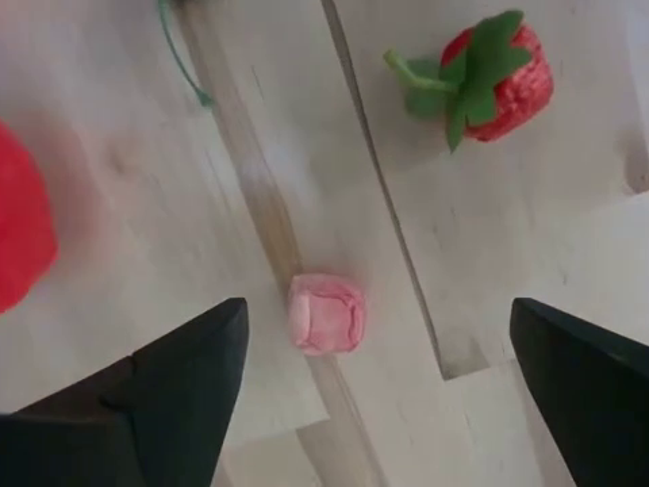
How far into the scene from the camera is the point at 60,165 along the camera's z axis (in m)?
0.15

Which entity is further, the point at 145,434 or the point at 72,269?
the point at 72,269

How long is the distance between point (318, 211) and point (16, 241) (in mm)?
86

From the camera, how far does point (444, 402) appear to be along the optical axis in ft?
0.52

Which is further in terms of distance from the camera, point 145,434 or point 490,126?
point 490,126

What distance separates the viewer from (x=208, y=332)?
86 mm

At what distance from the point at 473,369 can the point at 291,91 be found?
116 millimetres

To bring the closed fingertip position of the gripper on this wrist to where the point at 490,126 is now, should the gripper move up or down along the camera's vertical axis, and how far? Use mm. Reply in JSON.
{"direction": "up", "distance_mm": 49}

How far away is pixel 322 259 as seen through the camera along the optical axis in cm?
15.1

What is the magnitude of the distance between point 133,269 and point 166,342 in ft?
0.27

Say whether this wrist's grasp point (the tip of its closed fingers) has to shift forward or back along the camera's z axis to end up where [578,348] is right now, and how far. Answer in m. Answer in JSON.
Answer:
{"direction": "back", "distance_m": 0.031}

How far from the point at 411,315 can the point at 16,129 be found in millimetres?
144

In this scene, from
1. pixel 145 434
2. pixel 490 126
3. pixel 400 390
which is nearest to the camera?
pixel 145 434

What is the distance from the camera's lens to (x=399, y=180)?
144mm

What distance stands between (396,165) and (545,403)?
0.08 meters

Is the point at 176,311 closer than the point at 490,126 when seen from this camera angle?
No

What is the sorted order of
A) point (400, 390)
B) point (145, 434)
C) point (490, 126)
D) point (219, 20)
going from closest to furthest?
point (145, 434) < point (490, 126) < point (219, 20) < point (400, 390)

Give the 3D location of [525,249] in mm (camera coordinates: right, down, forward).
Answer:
(69, 2, 147)

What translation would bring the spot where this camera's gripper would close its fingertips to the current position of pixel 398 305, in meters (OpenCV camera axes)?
(0.009, 0.003, 0.044)

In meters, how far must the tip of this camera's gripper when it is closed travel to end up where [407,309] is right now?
0.05

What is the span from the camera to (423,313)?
0.15m

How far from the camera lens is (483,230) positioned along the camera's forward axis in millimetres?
146

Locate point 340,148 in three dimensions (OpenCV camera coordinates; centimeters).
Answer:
(0.5, -3.1, 14.3)

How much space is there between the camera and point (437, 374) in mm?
157

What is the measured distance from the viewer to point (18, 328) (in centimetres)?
15.9

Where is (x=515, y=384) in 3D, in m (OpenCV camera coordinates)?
(0.070, 0.052, 0.157)
